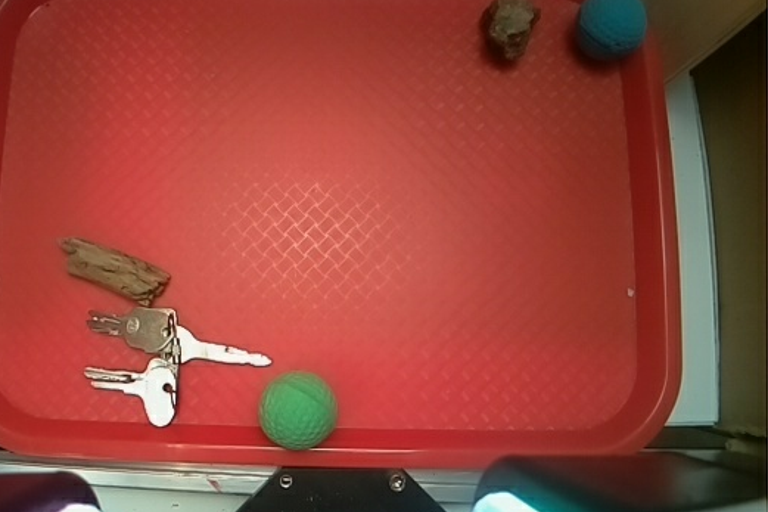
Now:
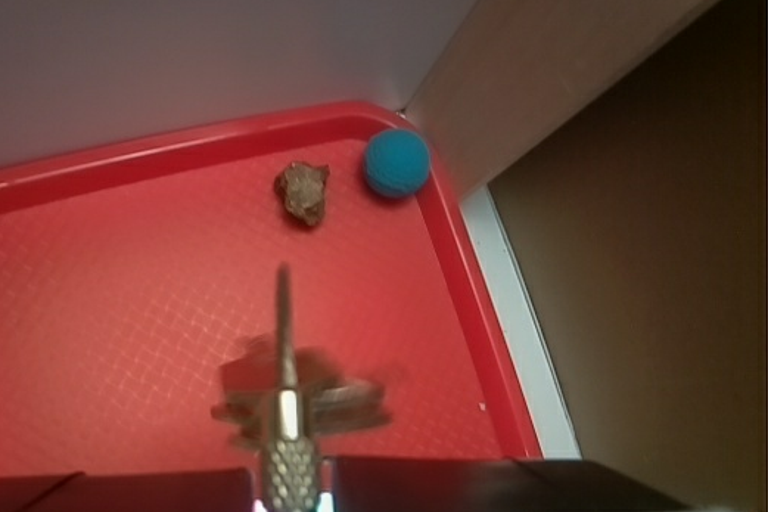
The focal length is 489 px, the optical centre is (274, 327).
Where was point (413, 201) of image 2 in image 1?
[615, 70]
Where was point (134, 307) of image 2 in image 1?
[317, 92]
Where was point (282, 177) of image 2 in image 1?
[493, 5]
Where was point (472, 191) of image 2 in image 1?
[679, 71]
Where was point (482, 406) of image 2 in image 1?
[630, 292]
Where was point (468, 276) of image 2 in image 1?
[655, 155]
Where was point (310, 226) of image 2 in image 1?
[507, 61]
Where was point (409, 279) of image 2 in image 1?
[591, 145]
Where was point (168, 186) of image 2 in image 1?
out of view
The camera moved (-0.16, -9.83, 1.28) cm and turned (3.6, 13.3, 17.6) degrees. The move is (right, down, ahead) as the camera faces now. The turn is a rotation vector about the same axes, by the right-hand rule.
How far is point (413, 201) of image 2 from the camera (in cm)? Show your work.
Match in image 1: (615, 70)
Lens distortion: too large to triangulate
Depth ≈ 30.3 cm
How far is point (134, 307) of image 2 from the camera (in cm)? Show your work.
Match in image 1: (317, 92)
Lens distortion: small
With the camera's turn undone = (317, 92) rotated by (-3.6, -13.3, -17.6) degrees = (136, 139)
Disparity in y = 139 - 307 = -168 px
Pixels from centre = 139 - 327 = -188 px
Depth = (focal length * move down - pixels from centre * move ahead) / disparity = (489 * (-9.83) - (-188) * 1.28) / (-168) = (-4806.87 - (-240.64)) / (-168) = -4566.23 / (-168) = 27.2 cm
